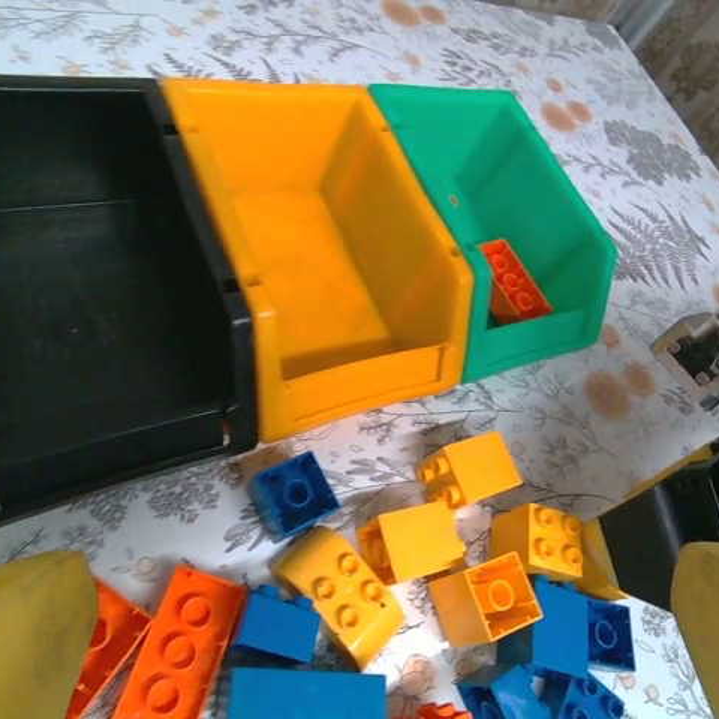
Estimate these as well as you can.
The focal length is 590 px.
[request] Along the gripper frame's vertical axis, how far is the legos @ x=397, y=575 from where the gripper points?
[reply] Move the gripper 13.1cm down.
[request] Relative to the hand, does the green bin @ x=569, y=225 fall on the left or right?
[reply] Going by the photo, right.
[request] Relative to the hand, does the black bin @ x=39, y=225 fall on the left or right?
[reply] Going by the photo, left.
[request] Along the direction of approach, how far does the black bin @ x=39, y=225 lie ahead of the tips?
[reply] The black bin @ x=39, y=225: 23.8cm.
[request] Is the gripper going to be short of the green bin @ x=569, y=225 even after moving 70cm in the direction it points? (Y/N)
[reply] N
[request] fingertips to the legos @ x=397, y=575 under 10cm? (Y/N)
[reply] N
